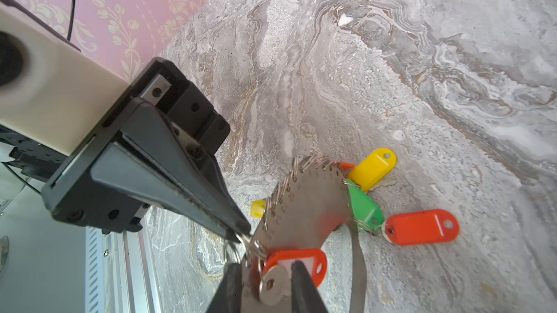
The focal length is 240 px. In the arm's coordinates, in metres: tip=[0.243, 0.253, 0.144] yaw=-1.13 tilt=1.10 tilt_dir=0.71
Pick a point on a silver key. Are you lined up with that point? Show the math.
Silver key: pixel (270, 286)
Spot straight below the gripper: (272, 276)
Gap right in the image ≈ -0.004 m
Gap up in the image ≈ -0.003 m
Image right, in the arm's axes = (cos(yaw), sin(yaw)) = (cos(-1.13), sin(-1.13)) = (0.427, -0.904)
Image up, in the arm's axes = (-sin(yaw), cos(yaw)) = (0.904, 0.427)
Move = gap right · image right + gap up · image up = -0.004 · (0.427, -0.904) + (-0.003) · (0.904, 0.427) = (-0.004, 0.002) m
Target = tip + move = (0.243, 0.253) + (-0.004, 0.002) = (0.239, 0.255) m
Length of the move = √((-0.004)² + 0.002²) = 0.004 m
Lined up (within 0.02 m)? 0.004 < 0.02, so yes
